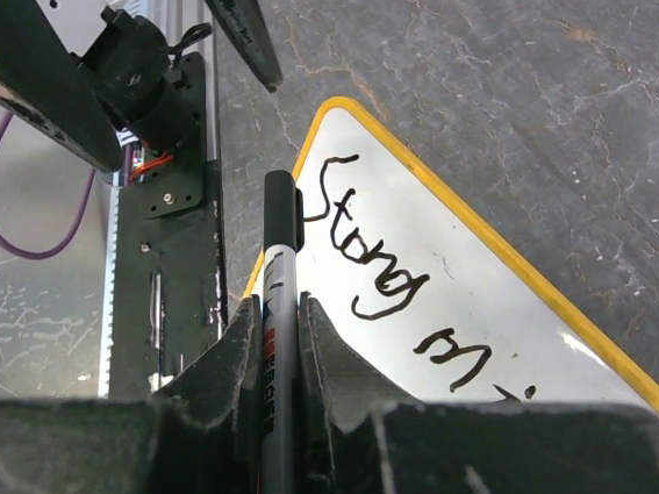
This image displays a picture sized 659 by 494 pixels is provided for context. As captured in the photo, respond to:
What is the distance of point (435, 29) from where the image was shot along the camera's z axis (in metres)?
0.47

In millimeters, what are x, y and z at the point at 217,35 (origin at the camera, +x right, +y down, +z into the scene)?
(-128, -241, 566)

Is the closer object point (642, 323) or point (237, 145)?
point (642, 323)

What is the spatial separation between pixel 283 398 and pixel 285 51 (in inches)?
18.91

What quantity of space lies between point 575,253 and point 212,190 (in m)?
0.32

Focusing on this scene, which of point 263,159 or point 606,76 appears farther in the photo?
point 263,159

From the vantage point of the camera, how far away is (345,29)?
1.670ft

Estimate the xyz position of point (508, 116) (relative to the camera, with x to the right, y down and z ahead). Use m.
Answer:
(0.144, -0.105, 0.419)

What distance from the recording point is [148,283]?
0.46 m

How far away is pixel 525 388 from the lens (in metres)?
0.22

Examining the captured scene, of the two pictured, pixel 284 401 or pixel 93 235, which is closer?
pixel 284 401

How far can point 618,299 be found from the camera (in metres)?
0.34

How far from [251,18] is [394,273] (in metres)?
0.16

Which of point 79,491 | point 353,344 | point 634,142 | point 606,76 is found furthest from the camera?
point 606,76

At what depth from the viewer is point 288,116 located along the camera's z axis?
19.29 inches

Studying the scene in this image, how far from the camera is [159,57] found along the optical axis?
1.374ft

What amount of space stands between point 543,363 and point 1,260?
22.26 inches

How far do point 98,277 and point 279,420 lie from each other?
1.456ft

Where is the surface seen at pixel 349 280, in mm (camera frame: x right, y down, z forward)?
(11, 19, 289)

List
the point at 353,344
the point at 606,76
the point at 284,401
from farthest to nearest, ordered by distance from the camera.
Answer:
the point at 606,76 > the point at 353,344 > the point at 284,401

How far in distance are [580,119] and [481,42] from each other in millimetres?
114

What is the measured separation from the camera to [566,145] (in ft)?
1.30

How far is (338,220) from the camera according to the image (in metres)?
0.29
